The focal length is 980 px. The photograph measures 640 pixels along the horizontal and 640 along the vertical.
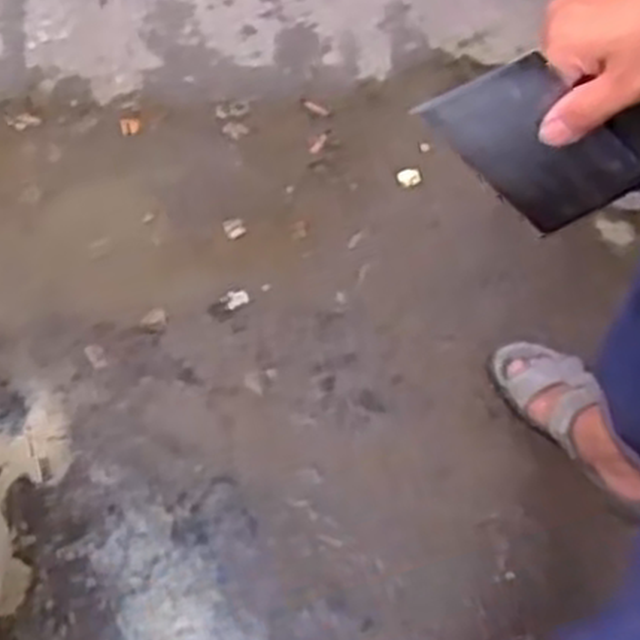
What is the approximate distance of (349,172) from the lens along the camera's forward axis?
5.119 feet

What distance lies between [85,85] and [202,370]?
1.877ft

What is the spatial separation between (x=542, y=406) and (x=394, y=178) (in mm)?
430

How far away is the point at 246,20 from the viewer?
1.680 metres

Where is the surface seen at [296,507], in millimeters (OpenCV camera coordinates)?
(-35, 237, 1299)

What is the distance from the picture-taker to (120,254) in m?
1.461

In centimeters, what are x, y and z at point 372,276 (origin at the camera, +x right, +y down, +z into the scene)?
(7.3, -6.6, 147.4)

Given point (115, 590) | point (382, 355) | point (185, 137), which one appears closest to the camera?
point (115, 590)

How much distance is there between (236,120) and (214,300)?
0.348 meters

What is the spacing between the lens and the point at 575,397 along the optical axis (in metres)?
1.310

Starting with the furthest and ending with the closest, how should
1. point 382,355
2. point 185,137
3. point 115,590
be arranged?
point 185,137
point 382,355
point 115,590

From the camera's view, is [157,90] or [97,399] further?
[157,90]

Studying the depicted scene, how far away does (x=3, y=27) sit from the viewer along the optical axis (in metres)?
1.648

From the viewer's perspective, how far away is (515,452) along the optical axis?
4.500ft

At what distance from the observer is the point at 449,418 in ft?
4.529

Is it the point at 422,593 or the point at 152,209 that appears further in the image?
the point at 152,209

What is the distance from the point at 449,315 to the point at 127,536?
0.550 metres

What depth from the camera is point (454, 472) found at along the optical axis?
1340 mm

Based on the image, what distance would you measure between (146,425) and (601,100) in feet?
3.035

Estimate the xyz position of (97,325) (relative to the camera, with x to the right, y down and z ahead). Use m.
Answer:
(-0.323, 0.009, 1.405)

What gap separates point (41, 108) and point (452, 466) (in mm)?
871

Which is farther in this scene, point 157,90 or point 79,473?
point 157,90

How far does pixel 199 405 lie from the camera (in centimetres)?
136.0
